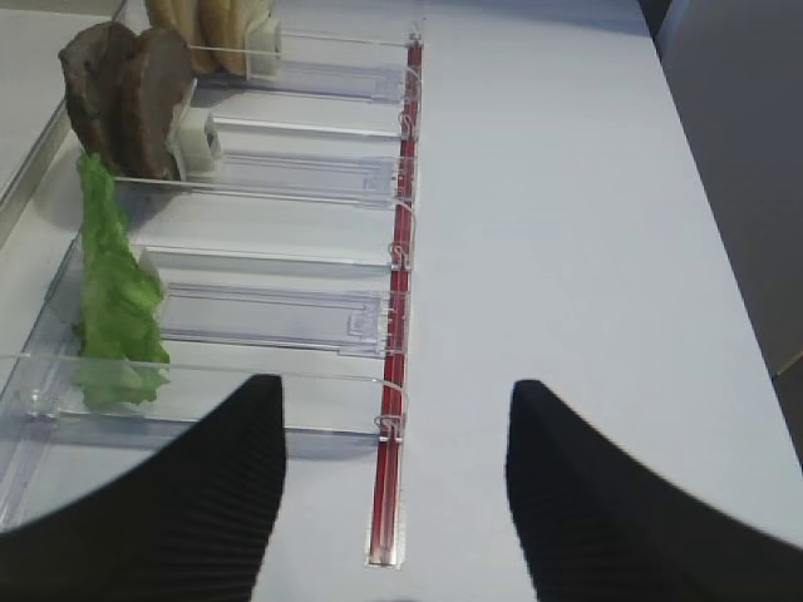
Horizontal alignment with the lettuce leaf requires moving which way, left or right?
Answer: left
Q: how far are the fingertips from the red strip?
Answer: ~21.9 cm
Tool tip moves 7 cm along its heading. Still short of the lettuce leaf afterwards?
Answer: yes
